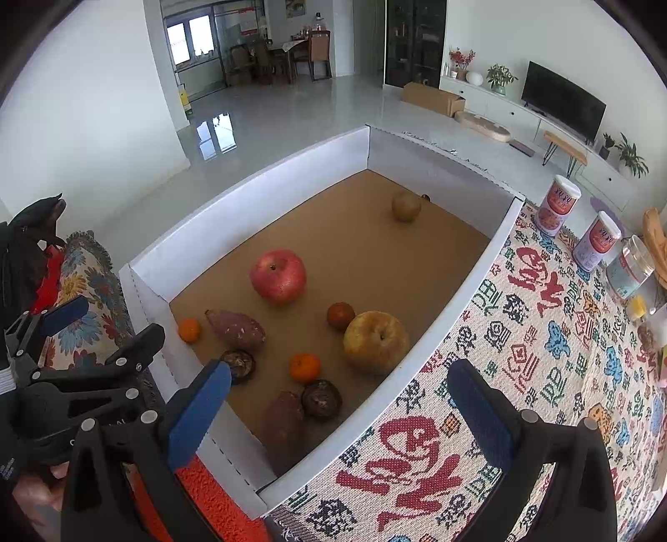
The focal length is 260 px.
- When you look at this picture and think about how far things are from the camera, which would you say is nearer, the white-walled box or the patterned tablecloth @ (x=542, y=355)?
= white-walled box
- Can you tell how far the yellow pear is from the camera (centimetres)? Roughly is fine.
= 22
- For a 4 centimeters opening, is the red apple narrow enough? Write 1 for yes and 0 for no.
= 0
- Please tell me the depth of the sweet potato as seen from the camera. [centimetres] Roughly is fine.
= 25
